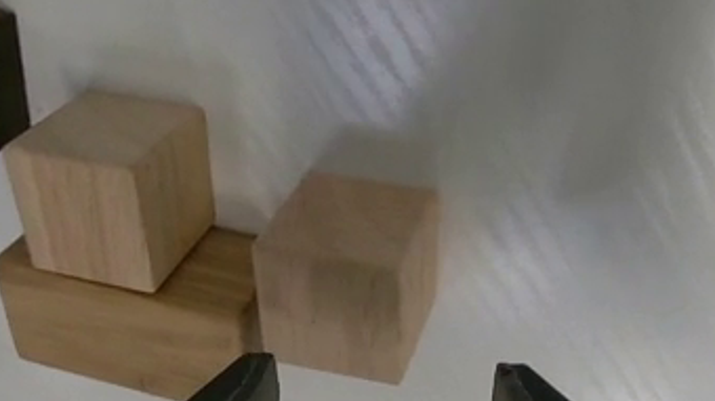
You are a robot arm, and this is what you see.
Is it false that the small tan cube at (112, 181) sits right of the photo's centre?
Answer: yes
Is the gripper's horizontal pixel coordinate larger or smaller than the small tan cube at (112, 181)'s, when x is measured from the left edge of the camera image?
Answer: larger
